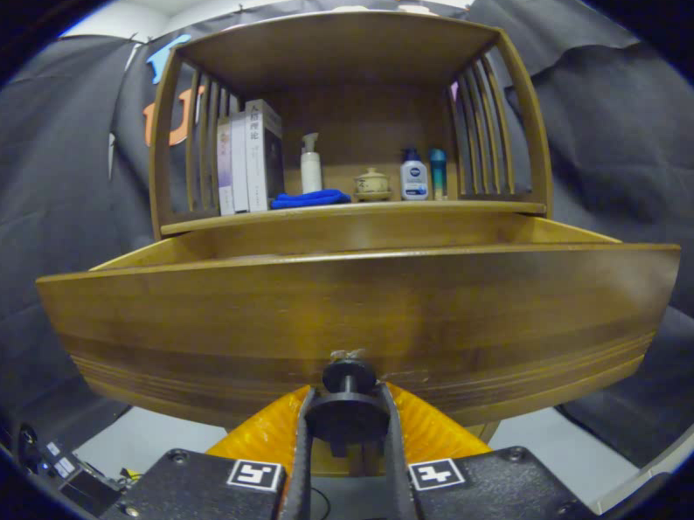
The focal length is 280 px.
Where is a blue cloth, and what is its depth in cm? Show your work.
Position in the image: (330, 196)
Edge pixels: (271, 202), (348, 195)
Span in the image = √((348 - 271)² + (202 - 195)²) = 77 px
Real span ≈ 14.6 cm
Depth = focal length × real span / span in the image = 280 × 14.6 / 77 = 53.1 cm
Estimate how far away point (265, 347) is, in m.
0.14
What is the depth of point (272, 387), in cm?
14.6
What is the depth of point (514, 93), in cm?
68.0
